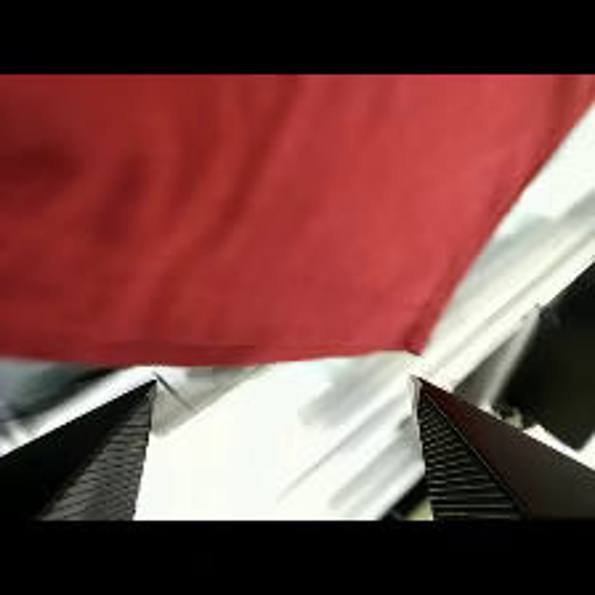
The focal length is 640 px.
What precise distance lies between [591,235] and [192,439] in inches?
12.49

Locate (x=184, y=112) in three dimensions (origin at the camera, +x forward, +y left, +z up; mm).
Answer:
(147, 21, 45)

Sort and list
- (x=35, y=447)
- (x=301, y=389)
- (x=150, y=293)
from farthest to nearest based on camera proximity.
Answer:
(x=301, y=389), (x=150, y=293), (x=35, y=447)

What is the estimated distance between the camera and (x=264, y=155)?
17.3cm

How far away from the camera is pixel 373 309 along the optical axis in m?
0.265

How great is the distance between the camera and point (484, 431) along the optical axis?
0.314 feet

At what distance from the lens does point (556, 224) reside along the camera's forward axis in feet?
1.172

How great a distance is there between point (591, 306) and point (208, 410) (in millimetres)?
331

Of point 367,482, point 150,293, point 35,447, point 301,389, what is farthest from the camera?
point 367,482

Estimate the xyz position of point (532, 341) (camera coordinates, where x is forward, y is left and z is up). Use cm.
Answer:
(46.5, -18.6, -2.4)

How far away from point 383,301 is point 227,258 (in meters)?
0.101

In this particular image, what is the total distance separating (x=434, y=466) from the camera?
109 millimetres

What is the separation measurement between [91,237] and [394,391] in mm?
215

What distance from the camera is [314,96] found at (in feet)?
0.568

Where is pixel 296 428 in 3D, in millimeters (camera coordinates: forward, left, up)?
(270, -8, -51)

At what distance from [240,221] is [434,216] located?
106mm

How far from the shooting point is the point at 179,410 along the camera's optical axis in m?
0.201

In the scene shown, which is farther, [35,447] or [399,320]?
[399,320]

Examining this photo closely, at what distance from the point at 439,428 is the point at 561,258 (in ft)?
1.095

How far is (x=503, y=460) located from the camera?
87 millimetres

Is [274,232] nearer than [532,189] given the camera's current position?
Yes

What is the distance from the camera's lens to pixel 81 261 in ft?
0.497

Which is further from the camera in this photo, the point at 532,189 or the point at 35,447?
the point at 532,189
